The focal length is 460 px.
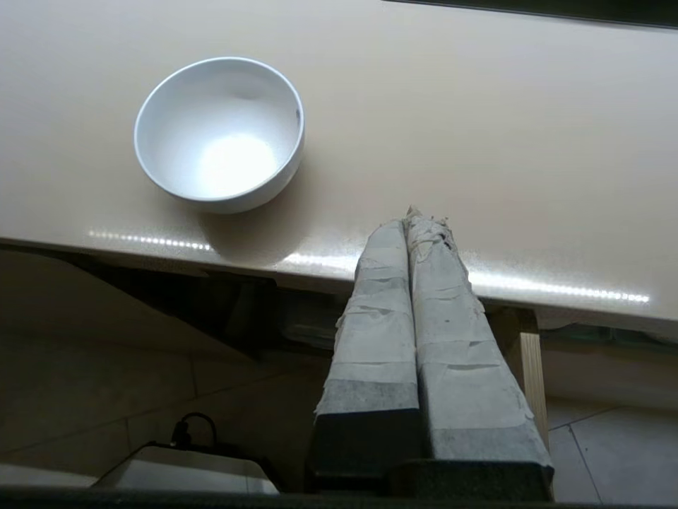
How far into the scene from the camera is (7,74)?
14.90 inches

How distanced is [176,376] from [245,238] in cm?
102.4

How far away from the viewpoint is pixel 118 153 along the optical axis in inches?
13.76

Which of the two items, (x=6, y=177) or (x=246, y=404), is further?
(x=246, y=404)

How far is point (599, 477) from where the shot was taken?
112.3cm

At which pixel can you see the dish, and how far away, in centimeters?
[220,134], 35.1 centimeters

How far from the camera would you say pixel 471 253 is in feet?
1.026

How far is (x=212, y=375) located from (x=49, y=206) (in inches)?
37.71

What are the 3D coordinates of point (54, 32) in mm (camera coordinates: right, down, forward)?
(-235, -184, 391)

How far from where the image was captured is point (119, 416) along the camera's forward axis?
122.3cm

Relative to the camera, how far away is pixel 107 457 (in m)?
1.200

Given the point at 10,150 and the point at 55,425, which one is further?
the point at 55,425

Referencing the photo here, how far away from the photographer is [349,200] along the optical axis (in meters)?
0.328

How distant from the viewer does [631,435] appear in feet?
3.747

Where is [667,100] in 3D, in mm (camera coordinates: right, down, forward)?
(261, -123, 343)

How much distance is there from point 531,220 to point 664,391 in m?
0.718

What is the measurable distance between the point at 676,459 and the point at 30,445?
1.693m
